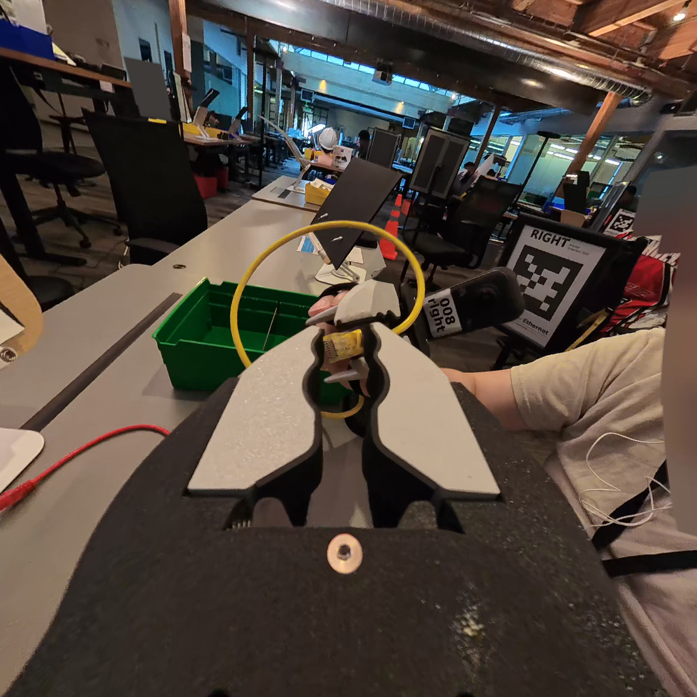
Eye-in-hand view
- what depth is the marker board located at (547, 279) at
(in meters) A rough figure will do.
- Roughly 0.75 meters from the viewpoint.
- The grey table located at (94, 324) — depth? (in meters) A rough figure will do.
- Around 0.54 meters.
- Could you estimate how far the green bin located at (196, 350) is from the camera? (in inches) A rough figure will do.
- Depth: 16 inches.
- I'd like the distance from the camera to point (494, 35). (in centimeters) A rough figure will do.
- About 433 centimeters.
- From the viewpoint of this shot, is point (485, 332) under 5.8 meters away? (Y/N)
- Y
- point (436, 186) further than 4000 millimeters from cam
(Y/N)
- N
